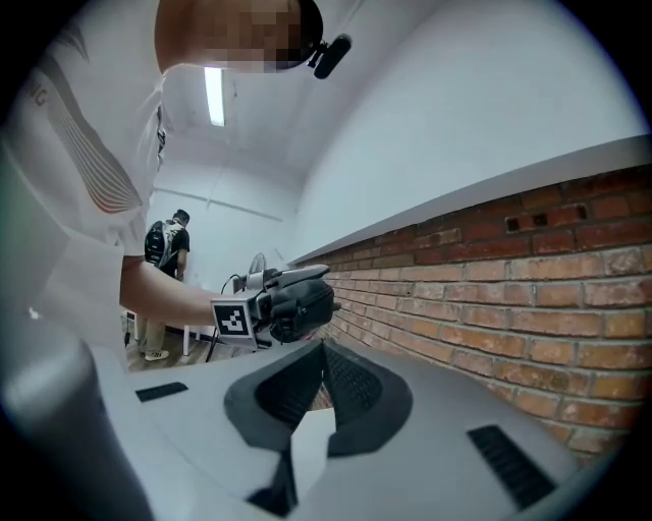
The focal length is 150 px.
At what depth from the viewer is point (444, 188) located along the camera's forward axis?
30.7cm

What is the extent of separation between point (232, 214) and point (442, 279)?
261.2 centimetres

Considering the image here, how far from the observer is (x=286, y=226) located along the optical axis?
2.50m

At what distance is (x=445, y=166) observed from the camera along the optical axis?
30.4cm

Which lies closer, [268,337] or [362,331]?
[268,337]

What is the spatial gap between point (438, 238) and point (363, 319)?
47.4cm

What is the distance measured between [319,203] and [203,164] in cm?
236.5

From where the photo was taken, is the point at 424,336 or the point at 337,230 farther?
the point at 337,230

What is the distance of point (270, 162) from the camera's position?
2.42 meters

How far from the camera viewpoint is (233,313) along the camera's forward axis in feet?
0.56

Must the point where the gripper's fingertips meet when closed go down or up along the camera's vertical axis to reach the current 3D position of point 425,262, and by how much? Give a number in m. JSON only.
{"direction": "up", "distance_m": 0.060}

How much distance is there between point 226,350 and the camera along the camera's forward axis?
5.810 feet

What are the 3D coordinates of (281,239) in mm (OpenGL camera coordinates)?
(-697, 398, -2444)

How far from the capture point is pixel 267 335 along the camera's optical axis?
189 millimetres

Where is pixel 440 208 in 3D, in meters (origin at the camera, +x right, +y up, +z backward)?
(0.333, 0.160, -0.365)

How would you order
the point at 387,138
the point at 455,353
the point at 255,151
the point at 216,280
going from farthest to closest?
1. the point at 255,151
2. the point at 216,280
3. the point at 387,138
4. the point at 455,353

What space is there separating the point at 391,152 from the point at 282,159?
2.46 meters

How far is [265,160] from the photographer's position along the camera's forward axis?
7.769 ft

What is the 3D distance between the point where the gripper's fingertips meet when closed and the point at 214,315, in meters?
0.15

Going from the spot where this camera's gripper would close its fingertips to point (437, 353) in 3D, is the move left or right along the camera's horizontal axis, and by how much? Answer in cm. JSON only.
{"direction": "right", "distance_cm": 33.6}

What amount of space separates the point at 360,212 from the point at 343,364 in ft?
2.22

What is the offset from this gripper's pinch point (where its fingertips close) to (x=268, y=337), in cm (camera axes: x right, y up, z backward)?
(-6.8, -4.5, -8.1)

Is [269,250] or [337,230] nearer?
[337,230]

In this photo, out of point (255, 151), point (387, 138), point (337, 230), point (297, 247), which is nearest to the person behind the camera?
point (387, 138)

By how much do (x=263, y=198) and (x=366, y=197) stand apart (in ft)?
7.33

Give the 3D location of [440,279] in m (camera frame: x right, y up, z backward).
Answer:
(0.360, -0.048, -0.409)

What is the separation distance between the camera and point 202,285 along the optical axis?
1847mm
